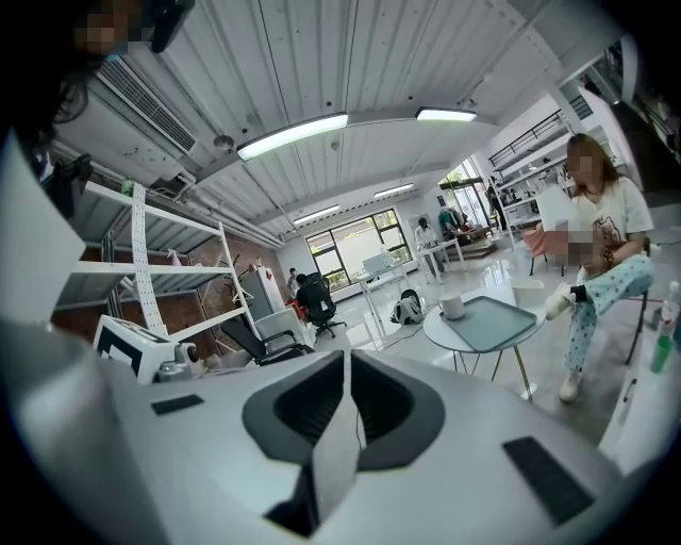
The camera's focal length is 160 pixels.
**how much behind the spot at pixel (343, 165) is the spot at pixel (360, 214)
A. 5.9 ft
B. 1.2 ft
C. 2.1 ft
D. 3.5 ft**
A

**Say the depth of the cup at (454, 308).
A. 1.8 ft
B. 19.0 ft
C. 3.9 ft
D. 8.7 ft**
A

**Is distance camera to the spot at pixel (242, 163) smaller than 8 ft?
A. No
B. Yes**
B

**The spot at pixel (426, 192) vs the spot at pixel (381, 167): is the first one farther from the camera?
A. No
B. Yes**
B

**Tell me the distance from the camera to the spot at pixel (268, 133).
A. 6.8 ft
B. 3.9 ft**
B

**Estimate the distance that separates the spot at pixel (242, 163) and the cup at (454, 308).
A. 19.6 ft
B. 12.5 ft
C. 7.9 ft**
C

**Could you work out the distance between the spot at pixel (381, 167) and the spot at pixel (426, 192)?
A. 29.8 ft
B. 7.0 ft
C. 11.4 ft
D. 18.4 ft**
B

